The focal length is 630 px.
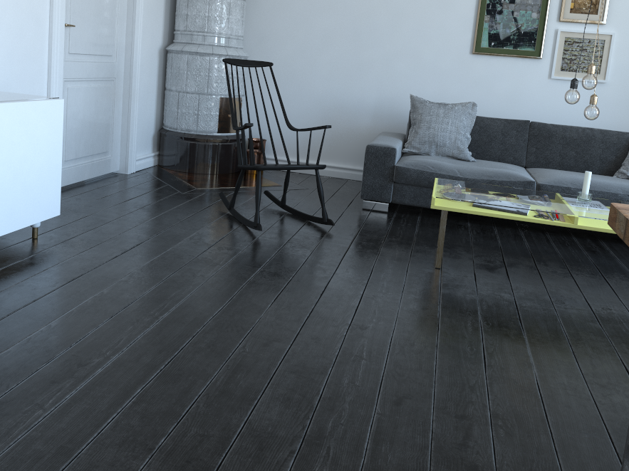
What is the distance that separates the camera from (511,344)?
2.57 metres

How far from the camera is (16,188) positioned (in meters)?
2.89

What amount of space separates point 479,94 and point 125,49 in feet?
9.72

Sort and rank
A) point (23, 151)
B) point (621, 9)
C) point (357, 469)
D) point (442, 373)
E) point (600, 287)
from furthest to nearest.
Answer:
point (621, 9) → point (600, 287) → point (23, 151) → point (442, 373) → point (357, 469)

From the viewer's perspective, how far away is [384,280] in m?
3.15

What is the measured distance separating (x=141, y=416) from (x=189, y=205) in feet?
8.17

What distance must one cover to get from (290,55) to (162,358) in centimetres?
396

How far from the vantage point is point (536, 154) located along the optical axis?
4.92 metres

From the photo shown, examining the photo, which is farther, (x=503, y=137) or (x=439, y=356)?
(x=503, y=137)

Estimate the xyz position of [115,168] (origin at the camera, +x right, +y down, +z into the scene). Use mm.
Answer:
(-1591, -530, 4954)

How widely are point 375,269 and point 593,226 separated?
1.09 m

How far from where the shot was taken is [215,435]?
1798mm

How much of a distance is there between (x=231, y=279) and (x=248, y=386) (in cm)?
94

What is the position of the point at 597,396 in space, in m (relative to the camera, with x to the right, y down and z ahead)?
(0.96, 0.54, 2.25)

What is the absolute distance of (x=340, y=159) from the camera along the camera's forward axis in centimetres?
569

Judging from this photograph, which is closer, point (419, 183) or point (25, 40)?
point (25, 40)

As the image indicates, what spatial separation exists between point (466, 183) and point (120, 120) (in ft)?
24.1

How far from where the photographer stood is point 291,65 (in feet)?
18.3

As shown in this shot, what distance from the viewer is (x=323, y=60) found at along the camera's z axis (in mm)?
5503

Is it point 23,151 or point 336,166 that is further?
point 336,166

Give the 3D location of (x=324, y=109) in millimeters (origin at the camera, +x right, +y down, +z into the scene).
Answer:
(92, -1145, 5611)

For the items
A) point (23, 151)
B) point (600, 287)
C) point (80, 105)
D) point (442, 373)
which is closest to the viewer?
point (442, 373)

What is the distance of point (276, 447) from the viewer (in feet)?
5.82
